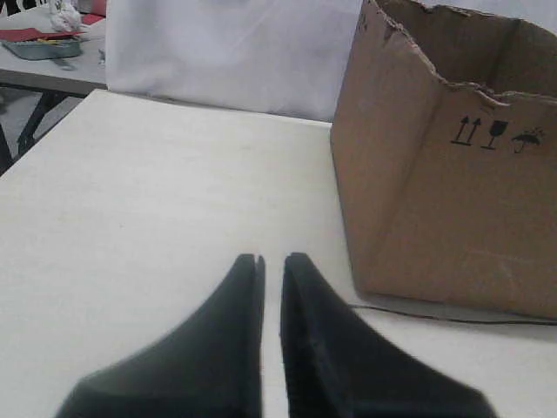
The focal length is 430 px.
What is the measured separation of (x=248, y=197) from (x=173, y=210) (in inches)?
3.27

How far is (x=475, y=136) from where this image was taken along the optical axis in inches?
10.61

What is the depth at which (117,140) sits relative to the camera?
55.6cm

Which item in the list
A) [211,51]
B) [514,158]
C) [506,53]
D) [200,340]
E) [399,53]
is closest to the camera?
[200,340]

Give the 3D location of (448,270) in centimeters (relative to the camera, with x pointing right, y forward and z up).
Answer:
(13.5, 33.8, -6.3)

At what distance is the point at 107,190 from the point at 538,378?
16.62 inches

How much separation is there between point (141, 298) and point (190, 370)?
305mm

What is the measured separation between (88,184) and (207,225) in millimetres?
146

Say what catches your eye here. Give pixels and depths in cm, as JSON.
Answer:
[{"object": "plain box", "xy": [452, 192], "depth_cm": 29.6}]

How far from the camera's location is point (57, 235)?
0.398 m

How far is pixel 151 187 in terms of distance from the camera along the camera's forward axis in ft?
1.560

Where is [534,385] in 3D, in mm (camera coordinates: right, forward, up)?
(184, 307, -139)

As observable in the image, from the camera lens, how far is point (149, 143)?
0.558m

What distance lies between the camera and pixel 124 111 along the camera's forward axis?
2.065 ft

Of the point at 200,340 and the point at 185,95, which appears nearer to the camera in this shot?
the point at 200,340

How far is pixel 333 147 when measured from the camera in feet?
1.864

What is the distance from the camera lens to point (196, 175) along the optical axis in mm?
505

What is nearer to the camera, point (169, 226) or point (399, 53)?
point (399, 53)
